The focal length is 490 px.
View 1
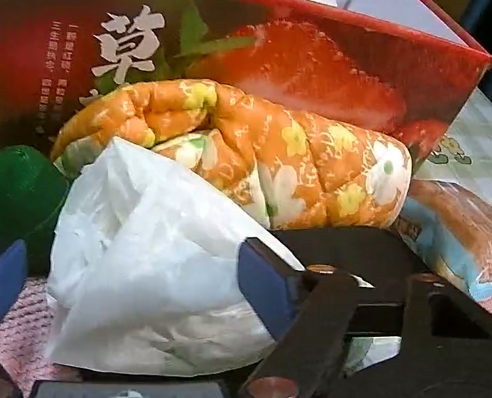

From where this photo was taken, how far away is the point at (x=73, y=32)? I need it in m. The point at (x=73, y=32) appears at a camera distance of 0.181m.
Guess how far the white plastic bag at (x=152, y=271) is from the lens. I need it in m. The white plastic bag at (x=152, y=271) lies at roughly 0.131m from the camera.
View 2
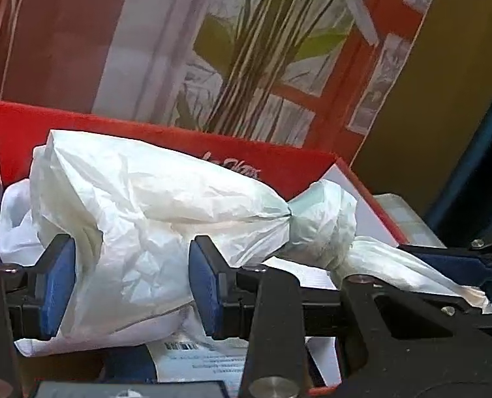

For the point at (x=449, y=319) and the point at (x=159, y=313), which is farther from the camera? Of the point at (x=449, y=319) and the point at (x=159, y=313), the camera is farther from the point at (x=159, y=313).
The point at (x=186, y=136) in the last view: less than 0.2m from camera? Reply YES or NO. NO.
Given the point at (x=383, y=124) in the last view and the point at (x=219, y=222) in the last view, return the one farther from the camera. Of the two, the point at (x=383, y=124) in the last view and the point at (x=219, y=222) in the last view, the farther is the point at (x=383, y=124) in the last view.
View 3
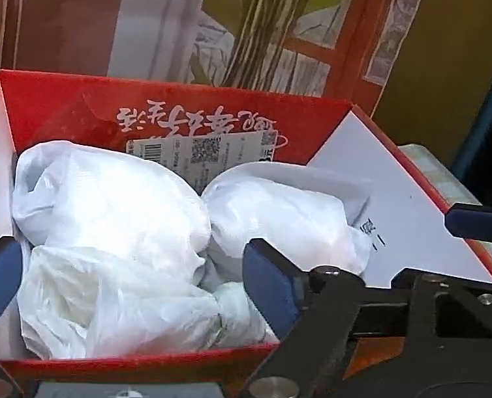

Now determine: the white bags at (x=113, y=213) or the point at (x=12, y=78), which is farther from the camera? Of the white bags at (x=113, y=213) and the point at (x=12, y=78), the more remote from the camera is the point at (x=12, y=78).
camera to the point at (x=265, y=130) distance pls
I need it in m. Measured from the camera, the point at (x=265, y=130) is 0.406m away.
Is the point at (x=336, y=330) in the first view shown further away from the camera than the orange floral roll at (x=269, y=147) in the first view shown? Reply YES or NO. NO.
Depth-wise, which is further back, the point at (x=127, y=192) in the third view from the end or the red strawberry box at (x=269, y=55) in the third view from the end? Given the point at (x=127, y=192) in the third view from the end and the red strawberry box at (x=269, y=55) in the third view from the end, the farther one from the lens is the red strawberry box at (x=269, y=55) in the third view from the end.
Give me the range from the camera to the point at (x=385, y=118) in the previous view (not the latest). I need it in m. The range from the camera to the point at (x=385, y=118) in the previous view (not the latest) is 0.706m.
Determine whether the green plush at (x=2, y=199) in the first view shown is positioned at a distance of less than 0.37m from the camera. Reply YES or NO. YES.
